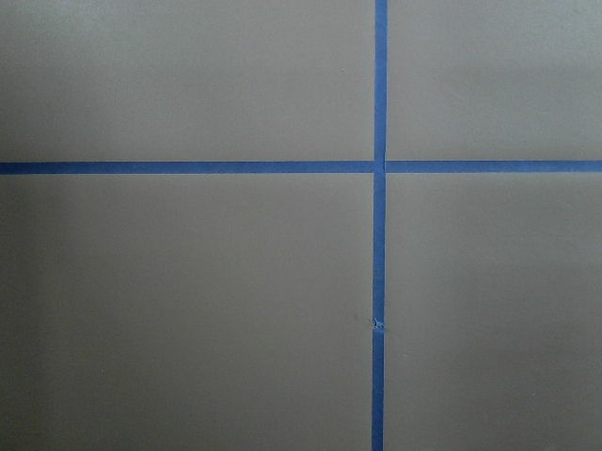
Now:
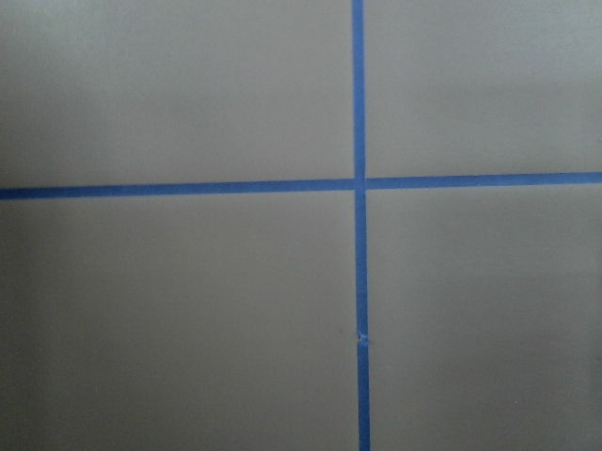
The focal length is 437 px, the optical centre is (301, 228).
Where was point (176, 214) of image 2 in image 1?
[188, 194]
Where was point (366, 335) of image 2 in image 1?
[382, 323]
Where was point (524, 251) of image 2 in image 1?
[546, 240]
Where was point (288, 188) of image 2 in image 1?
[305, 169]
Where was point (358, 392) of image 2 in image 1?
[372, 381]
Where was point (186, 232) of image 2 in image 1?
[198, 213]
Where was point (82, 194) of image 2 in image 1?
[90, 170]
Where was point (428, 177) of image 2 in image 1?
[450, 161]
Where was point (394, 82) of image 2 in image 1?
[418, 61]
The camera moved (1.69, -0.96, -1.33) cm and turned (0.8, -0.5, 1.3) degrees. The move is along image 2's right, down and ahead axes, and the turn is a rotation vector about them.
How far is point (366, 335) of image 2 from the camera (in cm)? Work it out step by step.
Match in image 1: (382, 323)
Lens distortion: small
With the camera's turn undone = (382, 323) rotated by (-0.8, 0.5, -1.3) degrees = (388, 328)
Parallax in x = 388 - 366 = 22 px
Pixels from centre = 388 - 301 = 87 px
Depth = (focal length × move right - pixels from centre × move ahead) / parallax = (437 × 1.69 - 87 × (-1.33)) / 22 = (738.53 - (-115.71)) / 22 = 854.24 / 22 = 38.8 cm
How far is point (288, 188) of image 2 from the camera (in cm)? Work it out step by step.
Match in image 1: (305, 169)
Lens distortion: small
With the camera's turn undone = (305, 169) rotated by (-0.8, 0.5, -1.3) degrees = (308, 175)
Parallax in x = 308 - 288 = 20 px
Pixels from centre = 308 - 301 = 7 px
Depth = (focal length × move right - pixels from centre × move ahead) / parallax = (437 × 1.69 - 7 × (-1.33)) / 20 = (738.53 - (-9.31)) / 20 = 747.84 / 20 = 37.4 cm
